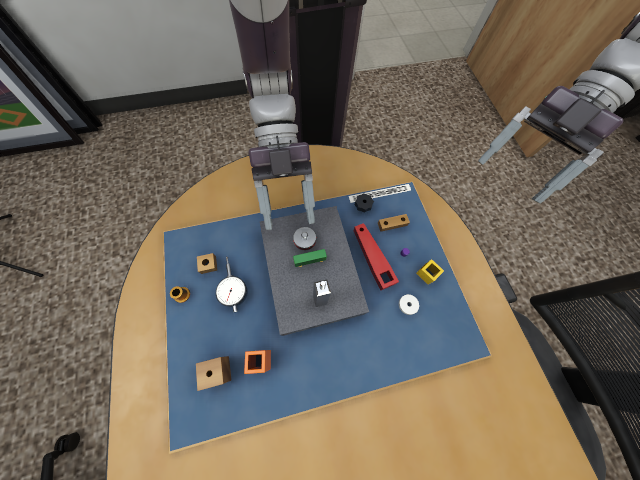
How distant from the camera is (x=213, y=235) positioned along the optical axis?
554mm

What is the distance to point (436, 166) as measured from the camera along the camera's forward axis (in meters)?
1.569

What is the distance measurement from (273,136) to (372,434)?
0.511 meters

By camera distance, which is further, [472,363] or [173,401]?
[472,363]

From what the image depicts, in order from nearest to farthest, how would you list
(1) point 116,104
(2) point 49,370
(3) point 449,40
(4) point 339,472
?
(4) point 339,472, (2) point 49,370, (1) point 116,104, (3) point 449,40

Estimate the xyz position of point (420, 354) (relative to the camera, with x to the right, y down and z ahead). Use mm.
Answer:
(185, 210, 477)

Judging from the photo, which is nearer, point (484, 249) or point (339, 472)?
point (339, 472)

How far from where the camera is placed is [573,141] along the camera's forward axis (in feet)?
1.219

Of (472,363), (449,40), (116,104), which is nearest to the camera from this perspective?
(472,363)

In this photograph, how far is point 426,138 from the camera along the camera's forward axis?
1651 mm

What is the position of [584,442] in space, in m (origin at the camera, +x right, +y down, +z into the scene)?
(0.622, 0.476, 0.611)

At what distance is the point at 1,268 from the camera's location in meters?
1.255

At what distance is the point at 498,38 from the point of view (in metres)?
1.648

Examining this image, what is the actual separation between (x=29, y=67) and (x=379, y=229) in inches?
74.15

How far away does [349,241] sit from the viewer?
0.559 meters

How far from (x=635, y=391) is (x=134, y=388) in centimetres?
94.7

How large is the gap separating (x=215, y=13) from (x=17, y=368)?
1.867 metres

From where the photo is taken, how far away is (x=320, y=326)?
0.491 metres

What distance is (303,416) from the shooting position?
1.453ft

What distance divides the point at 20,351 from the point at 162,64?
157.1 cm

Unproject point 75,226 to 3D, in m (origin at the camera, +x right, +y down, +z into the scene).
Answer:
(-1.271, -0.070, 1.350)

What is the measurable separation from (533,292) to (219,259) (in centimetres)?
149.2

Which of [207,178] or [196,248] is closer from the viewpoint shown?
[196,248]
